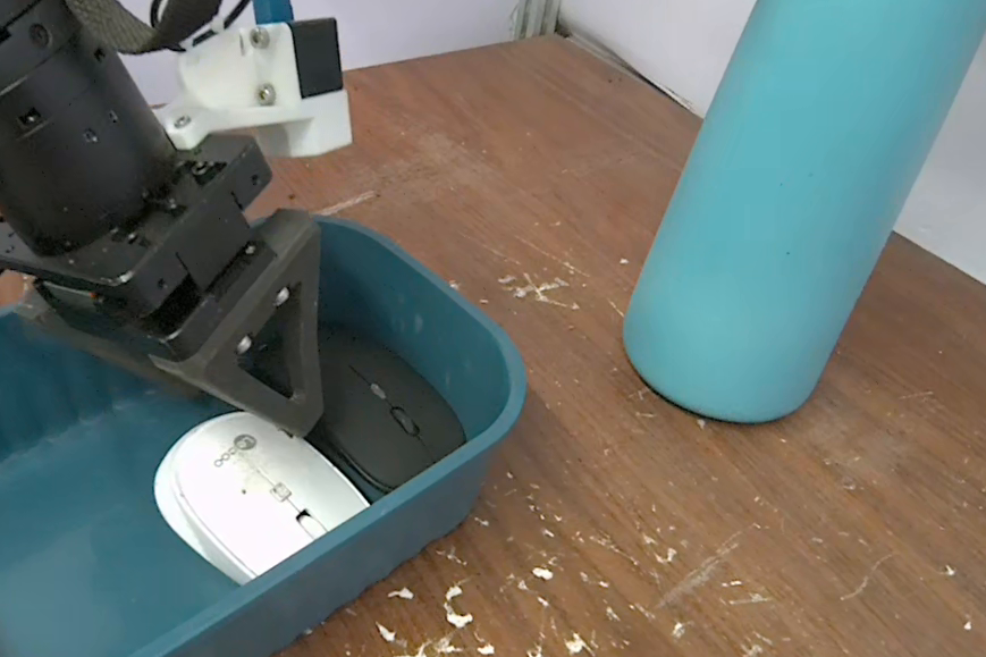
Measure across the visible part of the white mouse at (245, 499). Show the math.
Actual span ~ 5.7 cm
Endpoints: (195, 550), (304, 441)
Apparent span = sqrt((304 - 195)**2 + (550 - 441)**2) = 154 px
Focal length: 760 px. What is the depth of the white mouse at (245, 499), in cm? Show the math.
Depth = focal length * actual span / apparent span = 760 * 5.7 / 154 = 28.1 cm
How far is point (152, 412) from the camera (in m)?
0.350
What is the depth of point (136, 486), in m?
0.324
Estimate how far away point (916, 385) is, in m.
0.420
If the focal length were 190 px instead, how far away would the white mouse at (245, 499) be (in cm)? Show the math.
Depth = focal length * actual span / apparent span = 190 * 5.7 / 154 = 7.0 cm
